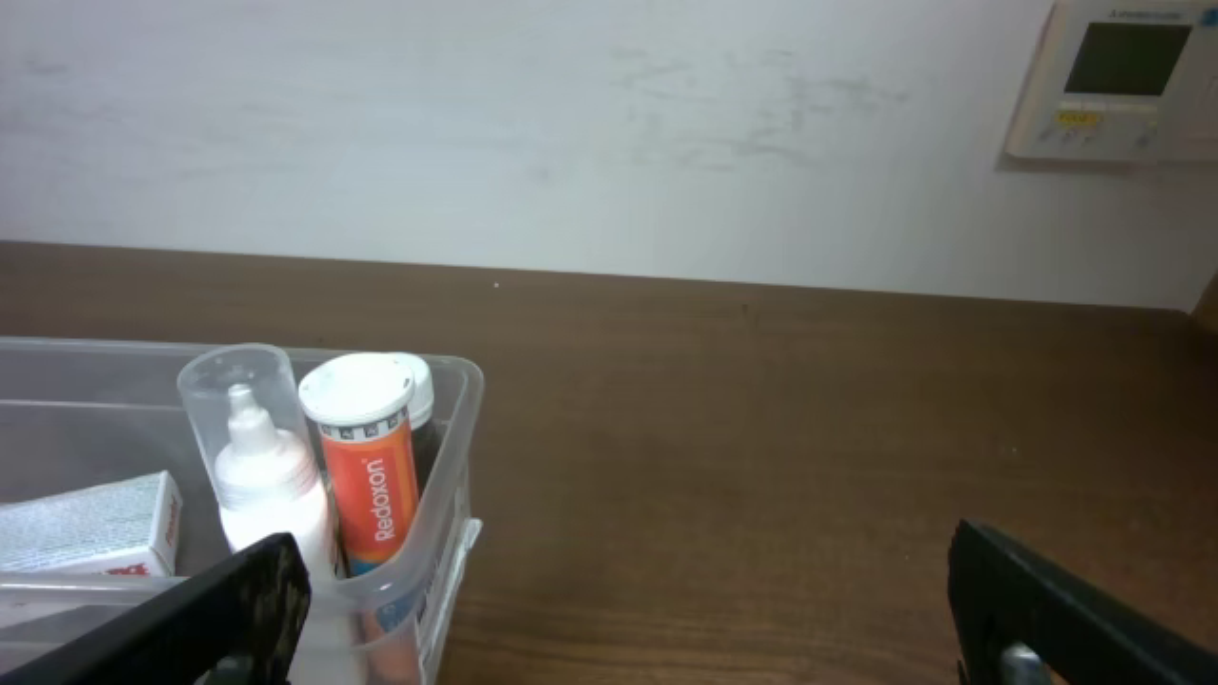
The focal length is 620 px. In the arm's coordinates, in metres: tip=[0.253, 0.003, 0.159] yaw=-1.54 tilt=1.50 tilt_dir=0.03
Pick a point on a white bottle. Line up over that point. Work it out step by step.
White bottle: at (273, 497)
Going straight down, the gripper lands: below the picture
Gap right in the picture ≈ -0.099 m
Gap up in the picture ≈ 0.073 m
Picture right, in the arm's axes = (cos(yaw), sin(yaw)) = (cos(-1.54), sin(-1.54)) = (0.031, -1.000)
Picture up, in the arm's axes = (-sin(yaw), cos(yaw)) = (1.000, 0.031)
Move = gap right × picture right + gap up × picture up = -0.099 × (0.031, -1.000) + 0.073 × (1.000, 0.031) = (0.070, 0.101) m
New position = tip + move = (0.253, 0.003) + (0.070, 0.101) = (0.323, 0.104) m
Distance to move = √(0.070² + 0.101²) = 0.123 m
Lined up before moving (within 0.02 m)? 0.123 ≥ 0.02, so no
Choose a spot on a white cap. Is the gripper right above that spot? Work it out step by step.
White cap: at (356, 389)
Going straight down, the gripper lands: below the picture
Gap right in the picture ≈ -0.076 m
Gap up in the picture ≈ 0.093 m
Picture right, in the arm's axes = (cos(yaw), sin(yaw)) = (cos(-1.54), sin(-1.54)) = (0.031, -1.000)
Picture up, in the arm's axes = (-sin(yaw), cos(yaw)) = (1.000, 0.031)
Move = gap right × picture right + gap up × picture up = -0.076 × (0.031, -1.000) + 0.093 × (1.000, 0.031) = (0.091, 0.079) m
New position = tip + move = (0.253, 0.003) + (0.091, 0.079) = (0.344, 0.082) m
Distance to move = √(0.091² + 0.079²) = 0.121 m
Lined up (within 0.02 m)? 0.121 ≥ 0.02, so no
